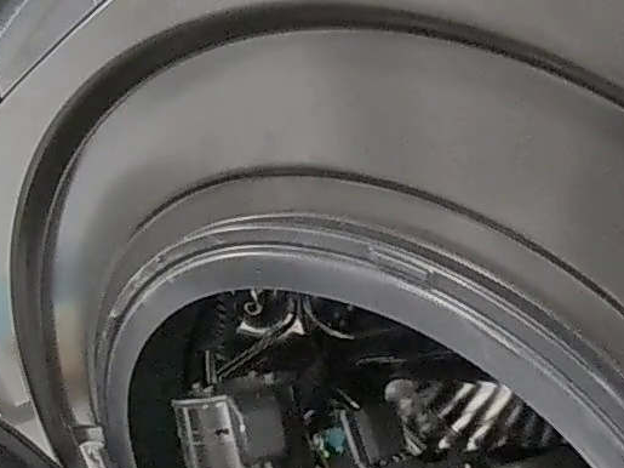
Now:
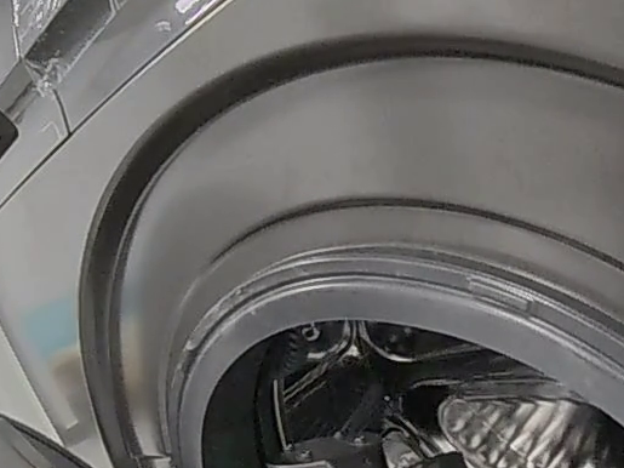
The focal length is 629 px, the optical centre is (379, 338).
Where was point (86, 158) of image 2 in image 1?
[17, 122]
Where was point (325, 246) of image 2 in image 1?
[240, 215]
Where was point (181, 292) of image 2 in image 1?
[107, 259]
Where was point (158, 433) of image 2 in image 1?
[91, 404]
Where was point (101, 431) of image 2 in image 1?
[34, 398]
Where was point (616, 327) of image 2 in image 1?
[516, 301]
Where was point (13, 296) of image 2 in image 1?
out of view
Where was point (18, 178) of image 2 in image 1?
out of view
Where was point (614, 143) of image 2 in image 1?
[512, 116]
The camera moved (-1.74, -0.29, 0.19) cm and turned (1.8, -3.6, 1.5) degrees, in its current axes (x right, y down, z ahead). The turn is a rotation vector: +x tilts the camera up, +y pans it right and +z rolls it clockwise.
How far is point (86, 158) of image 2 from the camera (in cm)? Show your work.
In image 1: (17, 122)
Lens distortion: too large to triangulate
Estimated depth ≈ 25.8 cm
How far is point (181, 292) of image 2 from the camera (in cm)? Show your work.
In image 1: (107, 259)
Lens distortion: too large to triangulate
Estimated depth ≈ 28.1 cm
